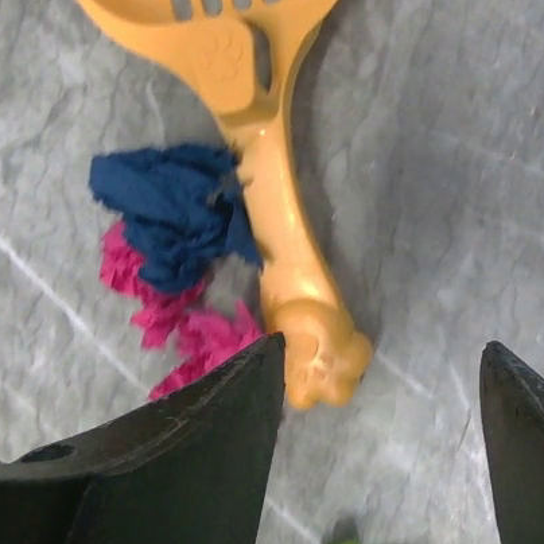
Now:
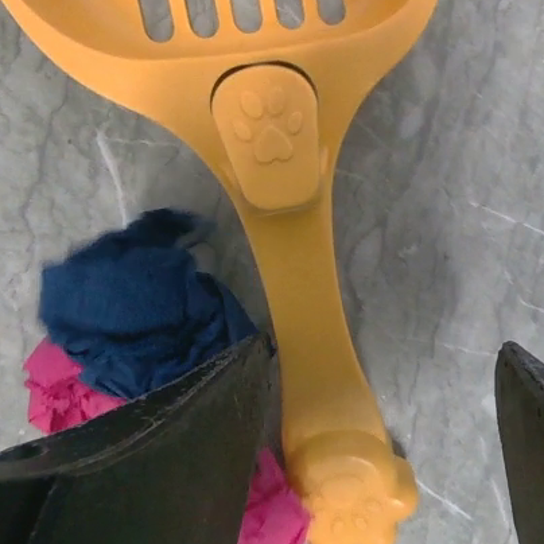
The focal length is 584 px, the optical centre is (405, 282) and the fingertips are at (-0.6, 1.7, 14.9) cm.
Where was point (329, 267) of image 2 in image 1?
[284, 162]
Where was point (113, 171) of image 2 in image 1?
[157, 112]
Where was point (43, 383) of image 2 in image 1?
[110, 249]
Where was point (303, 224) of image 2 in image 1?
[264, 134]
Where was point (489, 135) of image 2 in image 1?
[432, 72]
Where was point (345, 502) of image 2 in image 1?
[309, 355]
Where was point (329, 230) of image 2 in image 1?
[285, 141]
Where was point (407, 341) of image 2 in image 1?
[370, 240]
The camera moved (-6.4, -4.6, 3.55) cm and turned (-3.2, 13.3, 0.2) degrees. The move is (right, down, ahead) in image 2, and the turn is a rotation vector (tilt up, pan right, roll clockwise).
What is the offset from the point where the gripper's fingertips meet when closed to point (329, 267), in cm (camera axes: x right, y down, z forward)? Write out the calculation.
In image 1: (284, 162)
Lens distortion: small
Without the rotation = (284, 162) rotated by (3.2, -13.3, -0.2) degrees = (129, 117)
Shift in x = 129 - 329 = -200 px
Pixels from centre = 129 - 405 = -276 px
Depth = (focal length × move right - pixels from centre × move ahead) / shift = (584 × (-6.4) - (-276) × 3.55) / (-200) = (-3737.6 - (-979.8)) / (-200) = -2757.8 / (-200) = 13.8 cm
Right of the camera = (x - centre x) × depth / focal length = (329 - 405) × 13.8 / 584 = -1.8 cm
Down from the camera = (y - centre y) × depth / focal length = (267 - 282) × 13.8 / 584 = -0.4 cm
Offset = (right, down, depth) - fingertips = (-1.8, -0.4, 13.8) - (-0.6, 1.7, 14.9) = (-1.2, -2.1, -1.1) cm
Between the fingers? no
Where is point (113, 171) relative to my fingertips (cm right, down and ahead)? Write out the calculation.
In image 1: (157, 112)
Lens distortion: small
Without the rotation = (157, 112) rotated by (3.2, -13.3, -0.2) degrees = (-32, 50)
Shift in x = -32 - 113 = -145 px
Pixels from centre = -32 - 405 = -437 px
Depth = (focal length × move right - pixels from centre × move ahead) / shift = (584 × (-6.4) - (-437) × 3.55) / (-145) = (-3737.6 - (-1551.35)) / (-145) = -2186.25 / (-145) = 15.1 cm
Right of the camera = (x - centre x) × depth / focal length = (113 - 405) × 15.1 / 584 = -7.5 cm
Down from the camera = (y - centre y) × depth / focal length = (171 - 282) × 15.1 / 584 = -2.9 cm
Offset = (right, down, depth) - fingertips = (-7.5, -2.9, 15.1) - (-0.6, 1.7, 14.9) = (-6.9, -4.6, 0.2) cm
Between the fingers? no
